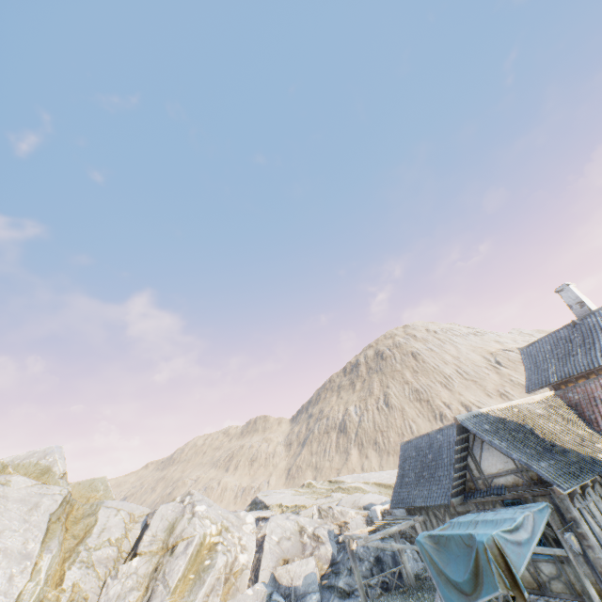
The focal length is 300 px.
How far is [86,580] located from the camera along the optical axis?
15.6m

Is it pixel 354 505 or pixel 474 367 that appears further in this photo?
pixel 474 367

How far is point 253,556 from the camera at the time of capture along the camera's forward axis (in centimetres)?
1752

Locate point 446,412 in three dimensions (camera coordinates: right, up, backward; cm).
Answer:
(3190, -2446, -6606)

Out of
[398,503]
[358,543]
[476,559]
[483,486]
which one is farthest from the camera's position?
[398,503]

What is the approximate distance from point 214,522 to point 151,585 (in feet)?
14.1

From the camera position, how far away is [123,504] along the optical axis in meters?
20.6

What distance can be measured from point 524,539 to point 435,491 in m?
6.41

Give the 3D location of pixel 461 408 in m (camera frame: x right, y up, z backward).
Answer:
(35.00, -23.50, -65.69)

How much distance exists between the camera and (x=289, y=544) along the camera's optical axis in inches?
767

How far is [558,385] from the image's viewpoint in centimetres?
1877

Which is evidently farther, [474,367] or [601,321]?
[474,367]

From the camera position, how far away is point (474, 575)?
29.0ft

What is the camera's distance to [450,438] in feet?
52.5

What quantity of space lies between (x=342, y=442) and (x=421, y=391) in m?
23.8

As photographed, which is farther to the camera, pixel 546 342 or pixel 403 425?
pixel 403 425

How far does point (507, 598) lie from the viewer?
11.2 m

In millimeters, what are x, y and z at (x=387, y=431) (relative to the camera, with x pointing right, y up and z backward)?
(20194, -30567, -70625)

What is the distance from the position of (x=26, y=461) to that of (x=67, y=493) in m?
3.74

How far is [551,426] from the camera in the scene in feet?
43.0

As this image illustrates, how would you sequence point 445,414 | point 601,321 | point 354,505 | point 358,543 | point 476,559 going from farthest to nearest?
point 445,414, point 354,505, point 601,321, point 358,543, point 476,559

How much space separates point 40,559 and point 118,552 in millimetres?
4182

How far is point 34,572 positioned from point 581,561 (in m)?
22.5
